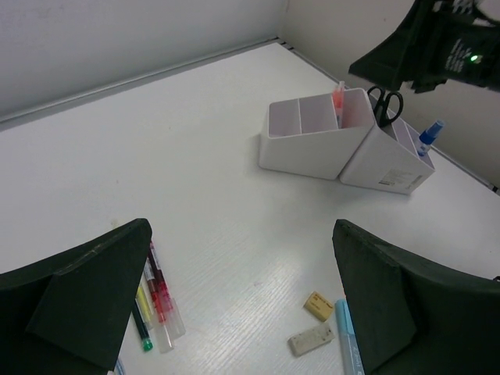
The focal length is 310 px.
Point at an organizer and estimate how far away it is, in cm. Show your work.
Pixel: (302, 141)
Opposite edges: (260, 148), (369, 129)
Size in the image = √((369 − 260)² + (148 − 129)²) = 111 px
Real size ≈ 16.9 cm
Distance = focal length × real size / size in the image = 310 × 16.9 / 111 = 47.2 cm
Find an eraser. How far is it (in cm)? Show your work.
Pixel: (316, 305)
Opposite edges: (308, 298), (329, 315)
Size in the image = √((329 − 308)² + (315 − 298)²) = 27 px
Real size ≈ 3.3 cm
Distance = focal length × real size / size in the image = 310 × 3.3 / 27 = 37.9 cm
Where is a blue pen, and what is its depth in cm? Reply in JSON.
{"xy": [351, 358], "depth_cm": 35.4}
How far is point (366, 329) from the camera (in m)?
0.109
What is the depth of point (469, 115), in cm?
66.6
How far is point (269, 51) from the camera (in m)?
0.776
